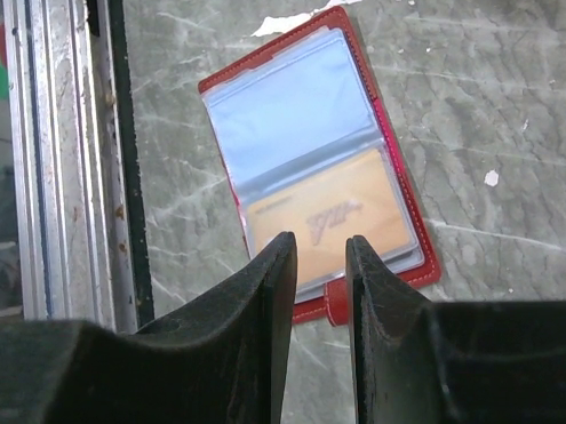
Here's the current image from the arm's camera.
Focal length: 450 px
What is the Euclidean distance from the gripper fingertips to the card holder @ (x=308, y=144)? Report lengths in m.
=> Roughly 0.110 m.
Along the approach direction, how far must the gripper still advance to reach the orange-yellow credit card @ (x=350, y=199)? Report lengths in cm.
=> 6.5 cm ahead.
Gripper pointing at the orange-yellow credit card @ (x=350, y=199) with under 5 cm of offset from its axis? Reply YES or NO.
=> NO.
